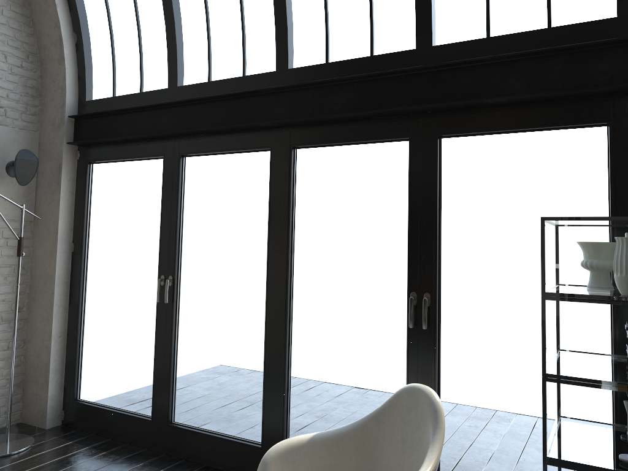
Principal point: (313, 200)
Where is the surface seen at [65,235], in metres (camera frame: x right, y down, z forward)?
(-2.14, 0.31, 4.67)

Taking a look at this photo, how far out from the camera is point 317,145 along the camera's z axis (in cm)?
362

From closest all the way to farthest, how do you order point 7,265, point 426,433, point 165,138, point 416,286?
point 426,433, point 416,286, point 165,138, point 7,265

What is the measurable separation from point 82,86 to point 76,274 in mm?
1646

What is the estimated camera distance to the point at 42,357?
180 inches

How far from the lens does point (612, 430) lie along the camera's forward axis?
2.23 metres

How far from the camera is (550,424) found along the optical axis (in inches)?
194

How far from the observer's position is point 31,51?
189 inches

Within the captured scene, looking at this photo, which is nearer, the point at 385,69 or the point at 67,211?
the point at 385,69

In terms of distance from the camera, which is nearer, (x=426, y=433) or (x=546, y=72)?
(x=426, y=433)

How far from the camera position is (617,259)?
1967 millimetres

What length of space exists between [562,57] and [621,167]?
0.65 meters

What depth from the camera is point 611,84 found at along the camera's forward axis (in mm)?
2747

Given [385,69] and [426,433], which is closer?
[426,433]

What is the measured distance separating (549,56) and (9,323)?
4561mm

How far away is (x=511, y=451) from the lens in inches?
168

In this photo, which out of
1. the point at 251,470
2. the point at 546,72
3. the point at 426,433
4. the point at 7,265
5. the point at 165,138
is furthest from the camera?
the point at 7,265

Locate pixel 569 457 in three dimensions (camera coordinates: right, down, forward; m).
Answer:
(0.91, 0.92, 1.93)

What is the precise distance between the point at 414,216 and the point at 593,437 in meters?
1.47

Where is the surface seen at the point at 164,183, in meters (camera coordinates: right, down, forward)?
(-1.17, -0.13, 4.24)

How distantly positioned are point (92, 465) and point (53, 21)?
3.60 m

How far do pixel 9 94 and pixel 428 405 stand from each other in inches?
165

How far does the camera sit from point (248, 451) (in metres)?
3.67
